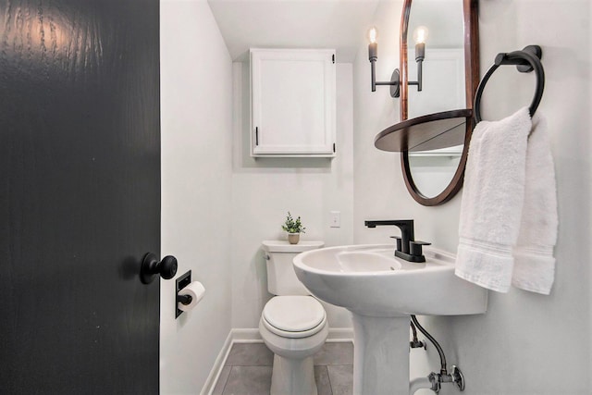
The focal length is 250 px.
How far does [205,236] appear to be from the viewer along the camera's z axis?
1.39 metres

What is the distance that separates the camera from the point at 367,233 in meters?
1.61

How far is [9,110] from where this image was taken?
278 millimetres

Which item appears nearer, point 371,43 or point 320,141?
point 371,43

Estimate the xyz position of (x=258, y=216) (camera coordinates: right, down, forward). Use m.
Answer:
(-0.30, 0.16, 2.02)

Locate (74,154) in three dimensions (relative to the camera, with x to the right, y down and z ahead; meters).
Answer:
(-0.32, -0.06, 0.36)

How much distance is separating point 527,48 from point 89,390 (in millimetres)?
1018

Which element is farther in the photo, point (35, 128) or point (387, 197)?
point (387, 197)

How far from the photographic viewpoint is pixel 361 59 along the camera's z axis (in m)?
1.83

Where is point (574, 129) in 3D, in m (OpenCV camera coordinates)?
(0.51, -0.12, 0.46)

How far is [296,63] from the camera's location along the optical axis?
6.08 ft

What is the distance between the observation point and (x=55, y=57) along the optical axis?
0.33 m

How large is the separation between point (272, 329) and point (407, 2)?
1.63 meters

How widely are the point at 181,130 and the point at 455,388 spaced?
1391 mm

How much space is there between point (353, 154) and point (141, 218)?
1753 mm

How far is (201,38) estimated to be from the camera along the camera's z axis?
1.36 metres

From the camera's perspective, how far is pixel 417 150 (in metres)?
1.04

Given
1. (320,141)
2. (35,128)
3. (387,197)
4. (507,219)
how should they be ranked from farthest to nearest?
(320,141) > (387,197) > (507,219) > (35,128)

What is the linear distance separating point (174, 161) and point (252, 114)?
955 mm

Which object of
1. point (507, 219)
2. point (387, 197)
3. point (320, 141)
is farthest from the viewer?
point (320, 141)

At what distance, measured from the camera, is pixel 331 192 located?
203 centimetres

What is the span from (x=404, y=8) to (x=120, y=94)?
119 centimetres

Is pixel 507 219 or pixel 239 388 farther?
pixel 239 388
